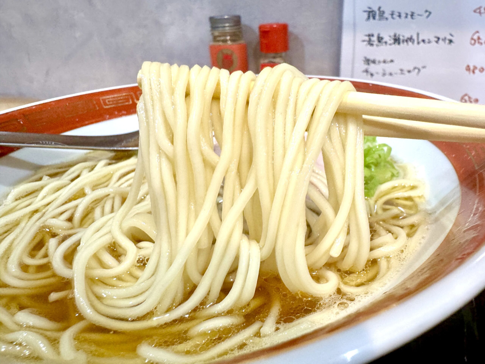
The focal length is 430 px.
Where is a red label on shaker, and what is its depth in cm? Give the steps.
Location: (229, 56)
Opposite edges: (209, 50), (247, 60)
Size in pixels = sqrt((247 - 209)^2 + (60 - 50)^2) = 39 px
Real size ≈ 4.7 cm
Depth = focal length * real size / size in pixels = 430 * 4.7 / 39 = 51.8 cm
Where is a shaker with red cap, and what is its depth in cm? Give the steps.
Location: (273, 44)
Opposite edges: (269, 66), (276, 23)
Size in pixels = sqrt((276 - 269)^2 + (66 - 23)^2) = 44 px
Real size ≈ 5.1 cm
Depth = focal length * real size / size in pixels = 430 * 5.1 / 44 = 49.8 cm
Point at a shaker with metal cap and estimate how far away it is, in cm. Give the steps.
Location: (228, 43)
Opposite edges: (222, 15), (233, 71)
Size in pixels = sqrt((233 - 222)^2 + (71 - 15)^2) = 57 px
Real size ≈ 6.7 cm
Depth = focal length * real size / size in pixels = 430 * 6.7 / 57 = 50.5 cm
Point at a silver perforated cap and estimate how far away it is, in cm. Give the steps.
Location: (225, 22)
Opposite edges: (210, 23), (240, 21)
Size in pixels = sqrt((240 - 210)^2 + (23 - 21)^2) = 30 px
Real size ≈ 3.4 cm
Depth = focal length * real size / size in pixels = 430 * 3.4 / 30 = 48.7 cm
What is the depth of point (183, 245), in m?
0.288
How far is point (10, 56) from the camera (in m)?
0.581
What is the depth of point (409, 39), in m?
0.473
